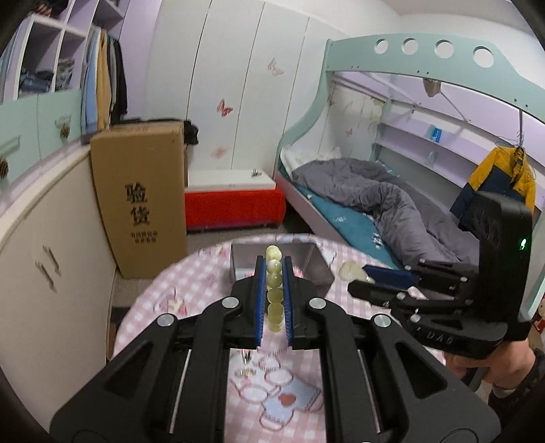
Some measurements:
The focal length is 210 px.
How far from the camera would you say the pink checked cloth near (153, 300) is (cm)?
~26.3 cm
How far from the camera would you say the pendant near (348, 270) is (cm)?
~18.5 cm
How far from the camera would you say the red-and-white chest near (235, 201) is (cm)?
~143.4 cm
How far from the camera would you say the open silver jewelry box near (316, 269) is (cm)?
~34.0 cm
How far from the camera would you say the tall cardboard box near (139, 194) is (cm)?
~81.1 cm
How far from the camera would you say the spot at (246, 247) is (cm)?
~32.9 cm
